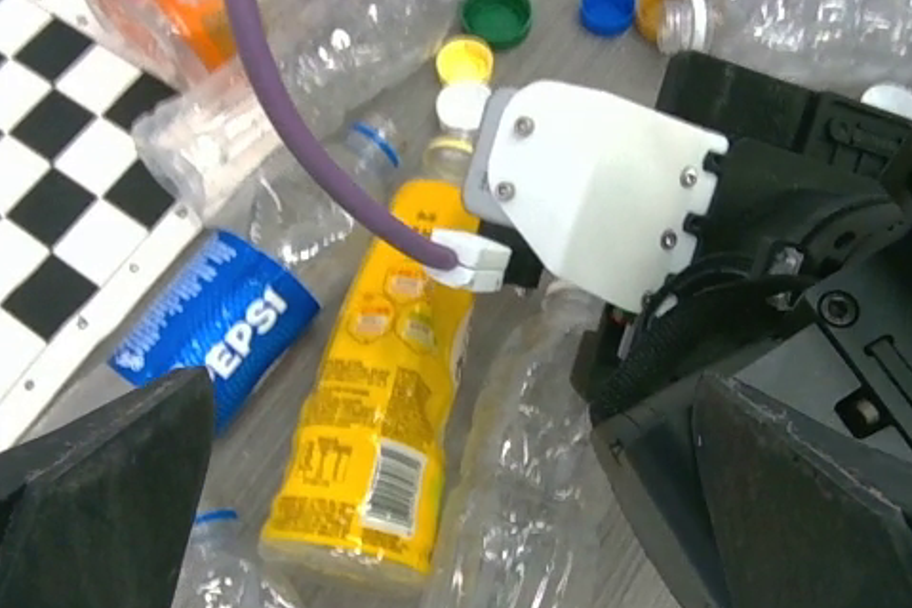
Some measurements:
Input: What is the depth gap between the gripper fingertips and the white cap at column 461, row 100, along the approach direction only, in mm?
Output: 271mm ahead.
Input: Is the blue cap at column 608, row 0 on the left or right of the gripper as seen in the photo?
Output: It's right for the blue cap at column 608, row 0.
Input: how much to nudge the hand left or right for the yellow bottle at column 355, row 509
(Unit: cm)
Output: It's 3.6cm left.
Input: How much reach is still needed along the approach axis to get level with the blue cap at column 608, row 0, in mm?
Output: 341mm.
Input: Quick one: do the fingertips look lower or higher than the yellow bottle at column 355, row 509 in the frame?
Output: The fingertips are higher in the frame.
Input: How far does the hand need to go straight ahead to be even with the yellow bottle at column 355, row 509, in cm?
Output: I'd say 4.7cm.
